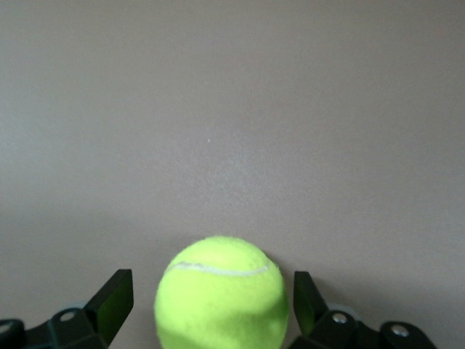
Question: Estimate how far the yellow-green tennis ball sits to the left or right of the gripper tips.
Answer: 0.5 centimeters to the right

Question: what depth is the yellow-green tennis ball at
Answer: about 12.4 centimeters

